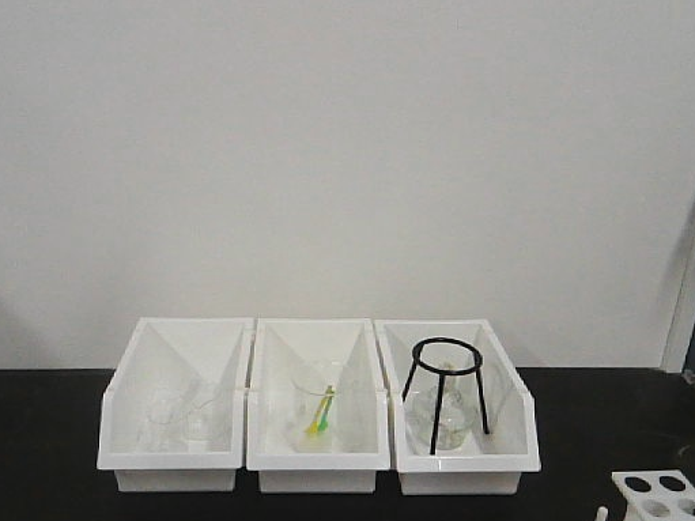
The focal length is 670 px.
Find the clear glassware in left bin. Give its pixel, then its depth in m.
(174, 422), 0.858 m
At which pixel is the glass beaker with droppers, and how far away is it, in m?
(318, 392), 0.921 m
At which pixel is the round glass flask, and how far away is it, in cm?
(453, 431), 83.9 cm
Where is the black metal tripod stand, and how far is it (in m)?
(416, 354), 0.898 m
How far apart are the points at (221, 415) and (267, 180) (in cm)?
31.6
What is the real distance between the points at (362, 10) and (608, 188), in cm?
40.3
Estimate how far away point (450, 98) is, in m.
0.849
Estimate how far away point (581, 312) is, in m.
0.977
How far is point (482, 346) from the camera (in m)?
0.876
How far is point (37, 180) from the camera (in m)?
0.892
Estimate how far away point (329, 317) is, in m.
0.966
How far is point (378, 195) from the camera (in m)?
0.894
